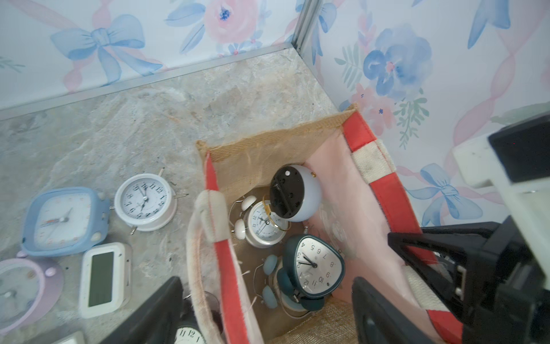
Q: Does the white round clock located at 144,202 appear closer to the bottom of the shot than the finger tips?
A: no
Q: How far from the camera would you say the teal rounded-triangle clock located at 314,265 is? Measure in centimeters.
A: 28.9 centimetres
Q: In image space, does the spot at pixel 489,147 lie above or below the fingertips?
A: above
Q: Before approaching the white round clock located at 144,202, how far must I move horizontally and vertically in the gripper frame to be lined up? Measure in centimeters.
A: left by 20.8 centimetres, down by 9.2 centimetres
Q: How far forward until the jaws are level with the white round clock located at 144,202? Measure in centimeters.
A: 20.0 centimetres
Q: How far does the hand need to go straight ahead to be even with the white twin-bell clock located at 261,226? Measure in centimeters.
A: 21.0 centimetres
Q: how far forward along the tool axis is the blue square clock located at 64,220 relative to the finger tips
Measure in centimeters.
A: 16.2 centimetres
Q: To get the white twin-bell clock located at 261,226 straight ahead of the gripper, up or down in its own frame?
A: down
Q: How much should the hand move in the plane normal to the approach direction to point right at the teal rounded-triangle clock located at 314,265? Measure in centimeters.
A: right by 6.4 centimetres, down by 15.6 centimetres
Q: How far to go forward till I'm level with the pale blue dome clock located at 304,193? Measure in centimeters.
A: 18.1 centimetres
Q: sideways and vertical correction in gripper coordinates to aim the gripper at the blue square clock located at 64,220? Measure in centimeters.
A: left by 30.4 centimetres, down by 9.5 centimetres
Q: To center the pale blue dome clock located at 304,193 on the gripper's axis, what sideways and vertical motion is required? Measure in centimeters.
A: right by 4.9 centimetres, down by 6.5 centimetres
